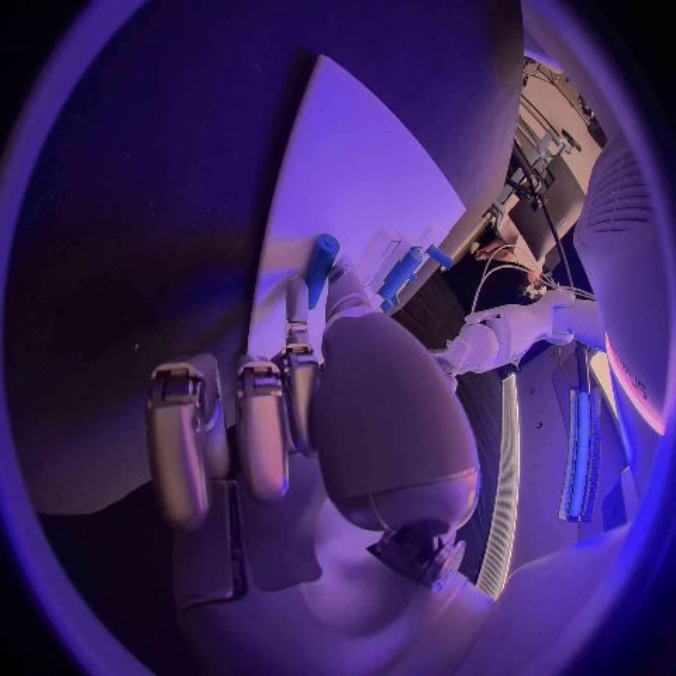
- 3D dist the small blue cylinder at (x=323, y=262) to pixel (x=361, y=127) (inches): 2.6
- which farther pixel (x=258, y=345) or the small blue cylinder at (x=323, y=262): pixel (x=258, y=345)
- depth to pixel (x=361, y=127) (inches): 2.7
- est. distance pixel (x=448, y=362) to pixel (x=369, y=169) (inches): 14.5
